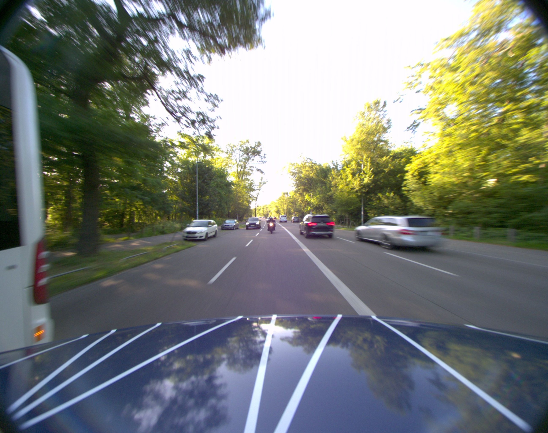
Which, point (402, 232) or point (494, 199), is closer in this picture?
point (402, 232)

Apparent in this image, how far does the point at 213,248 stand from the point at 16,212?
9.78m

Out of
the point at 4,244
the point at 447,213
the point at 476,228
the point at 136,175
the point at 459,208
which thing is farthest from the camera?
the point at 447,213

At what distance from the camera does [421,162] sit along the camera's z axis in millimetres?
19347

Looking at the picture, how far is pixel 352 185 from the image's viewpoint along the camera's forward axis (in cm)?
2362

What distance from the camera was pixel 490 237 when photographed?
1098cm

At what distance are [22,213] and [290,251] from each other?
8286mm

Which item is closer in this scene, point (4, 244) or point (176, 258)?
point (4, 244)

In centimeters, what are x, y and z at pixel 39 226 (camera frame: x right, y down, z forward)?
(-190, 7, 155)

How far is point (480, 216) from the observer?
13.0 meters

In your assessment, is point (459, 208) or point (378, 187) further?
point (378, 187)

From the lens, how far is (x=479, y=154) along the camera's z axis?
52.5 feet

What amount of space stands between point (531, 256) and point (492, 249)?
178 centimetres

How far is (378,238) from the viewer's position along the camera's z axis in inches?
357

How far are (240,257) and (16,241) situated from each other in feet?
23.1

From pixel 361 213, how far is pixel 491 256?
19582 mm

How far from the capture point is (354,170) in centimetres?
2540

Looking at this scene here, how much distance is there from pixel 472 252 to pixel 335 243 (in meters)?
6.03

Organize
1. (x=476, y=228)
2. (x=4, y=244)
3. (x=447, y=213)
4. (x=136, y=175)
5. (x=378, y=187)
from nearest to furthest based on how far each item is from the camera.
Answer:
1. (x=4, y=244)
2. (x=136, y=175)
3. (x=476, y=228)
4. (x=447, y=213)
5. (x=378, y=187)

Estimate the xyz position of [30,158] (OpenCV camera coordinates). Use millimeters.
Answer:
(-1937, -477, 1521)

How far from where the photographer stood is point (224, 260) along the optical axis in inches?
309

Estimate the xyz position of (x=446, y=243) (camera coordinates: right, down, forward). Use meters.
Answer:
(5.27, 0.76, 5.91)

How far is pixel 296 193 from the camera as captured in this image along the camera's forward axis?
65.2 m
